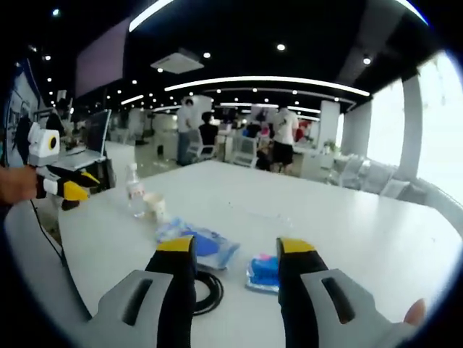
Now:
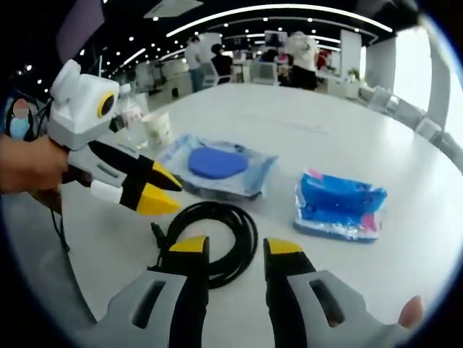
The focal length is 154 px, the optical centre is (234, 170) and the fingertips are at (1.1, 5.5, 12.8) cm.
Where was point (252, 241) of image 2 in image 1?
[220, 294]
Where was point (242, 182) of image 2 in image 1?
[215, 260]
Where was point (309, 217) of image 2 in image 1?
[255, 282]
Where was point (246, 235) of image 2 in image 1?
[216, 290]
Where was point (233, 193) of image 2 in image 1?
[209, 266]
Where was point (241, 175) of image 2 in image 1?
[215, 255]
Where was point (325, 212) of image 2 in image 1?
[266, 279]
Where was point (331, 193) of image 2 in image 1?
[270, 269]
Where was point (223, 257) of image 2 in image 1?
[203, 300]
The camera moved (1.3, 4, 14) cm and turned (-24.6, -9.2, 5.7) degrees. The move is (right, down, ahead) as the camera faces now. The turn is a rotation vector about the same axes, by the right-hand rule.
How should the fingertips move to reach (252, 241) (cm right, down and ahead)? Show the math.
Match in image 1: (220, 294)
Lens distortion: too large to triangulate
Depth ≈ 15.8 cm
Right of the camera ≈ 2.0 cm
Down from the camera ≈ 7.8 cm
From the fingertips = (right, down, depth) - fingertips = (2.0, 7.8, 15.8) - (1.1, 5.5, 12.8) = (0.9, 2.3, 3.0) cm
Would the fingertips close on that exact spot? no
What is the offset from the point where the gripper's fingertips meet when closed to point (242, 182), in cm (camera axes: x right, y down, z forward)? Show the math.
Match in image 1: (215, 260)
Lens distortion: too large to triangulate
Depth ≈ 21.9 cm
Right of the camera = (x - centre x) · depth / focal length = (242 - 234) · 21.9 / 154 = 1.1 cm
Down from the camera = (y - centre y) · depth / focal length = (182 - 170) · 21.9 / 154 = 1.7 cm
From the fingertips = (right, down, depth) - fingertips = (1.1, 1.7, 21.9) - (1.1, 5.5, 12.8) = (0.0, -3.8, 9.1) cm
Would the fingertips close on that exact spot? no
